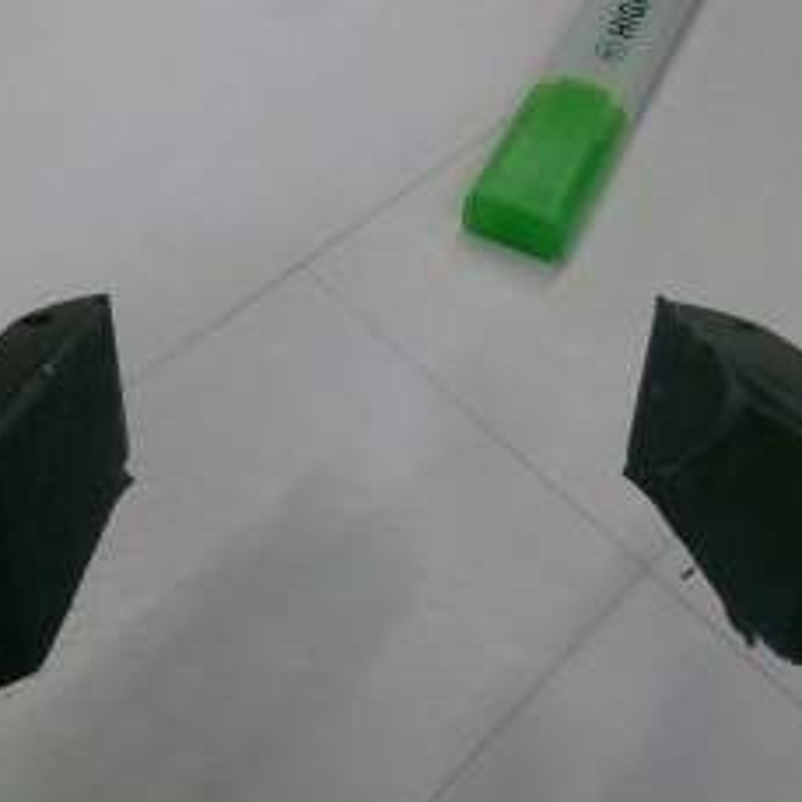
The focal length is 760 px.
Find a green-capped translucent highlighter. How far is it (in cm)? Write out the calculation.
Location: (537, 183)
Edge pixels: (535, 91), (622, 137)
Size in the image = √((622 − 535)² + (137 − 91)²) = 98 px
True size ≈ 2.2 cm
Distance from the camera = focal length × true size ÷ size in the image = 760 × 2.2 ÷ 98 = 17.1 cm
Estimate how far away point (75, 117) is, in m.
0.188
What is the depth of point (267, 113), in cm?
18.8
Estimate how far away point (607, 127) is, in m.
0.169
